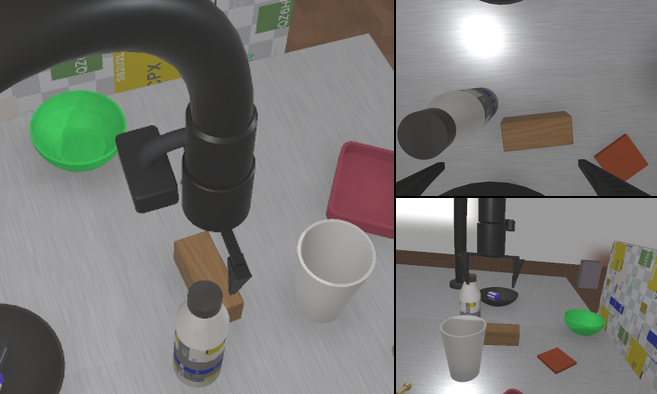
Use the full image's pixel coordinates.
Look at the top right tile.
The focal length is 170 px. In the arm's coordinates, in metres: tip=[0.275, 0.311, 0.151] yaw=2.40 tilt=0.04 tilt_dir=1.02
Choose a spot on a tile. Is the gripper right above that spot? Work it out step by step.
Tile: at (621, 158)
Going straight down, the gripper lands at: (516, 127)
Offset right in the image ≈ 0.155 m
Offset up in the image ≈ -0.060 m
Image right, in the arm's axes = (cos(yaw), sin(yaw)) = (cos(2.40), sin(2.40)) = (-0.737, 0.675)
Image up, in the arm's axes = (-sin(yaw), cos(yaw)) = (-0.675, -0.737)
Move = offset right × image right + offset up × image up = 0.155 × (-0.737, 0.675) + (-0.060) × (-0.675, -0.737) = (-0.074, 0.149) m
Target = tip + move = (0.275, 0.311) + (-0.074, 0.149) = (0.201, 0.460) m
Distance to move = √((-0.074)² + 0.149²) = 0.166 m
Lined up (within 0.02 m)? 0.166 ≥ 0.02, so no
